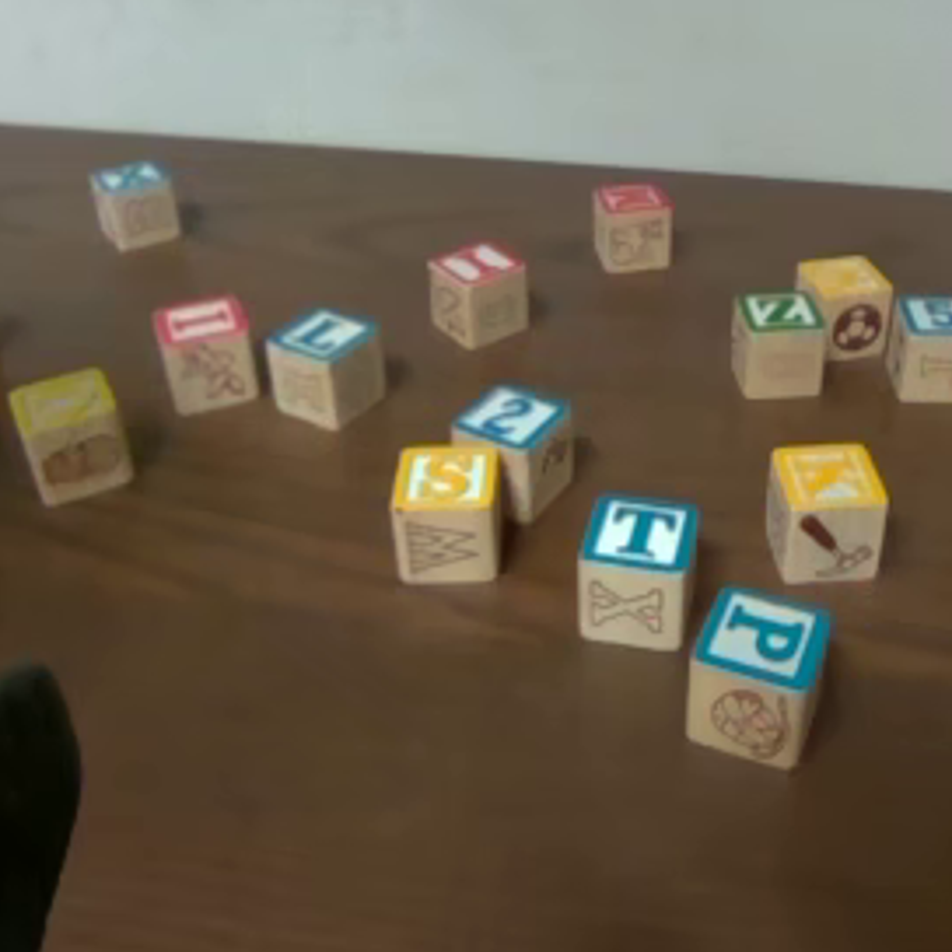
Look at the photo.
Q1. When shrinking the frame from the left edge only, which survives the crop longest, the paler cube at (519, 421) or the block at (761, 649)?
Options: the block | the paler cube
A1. the block

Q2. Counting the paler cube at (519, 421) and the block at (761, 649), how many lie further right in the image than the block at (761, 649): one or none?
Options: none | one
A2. none

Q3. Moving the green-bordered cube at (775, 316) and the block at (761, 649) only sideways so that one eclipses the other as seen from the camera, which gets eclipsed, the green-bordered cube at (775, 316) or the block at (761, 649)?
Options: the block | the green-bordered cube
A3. the green-bordered cube

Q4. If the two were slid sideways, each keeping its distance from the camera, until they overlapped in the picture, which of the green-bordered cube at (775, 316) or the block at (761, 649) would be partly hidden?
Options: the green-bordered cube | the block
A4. the green-bordered cube

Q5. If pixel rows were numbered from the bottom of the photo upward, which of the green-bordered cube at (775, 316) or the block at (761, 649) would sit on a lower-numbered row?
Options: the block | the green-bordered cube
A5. the block

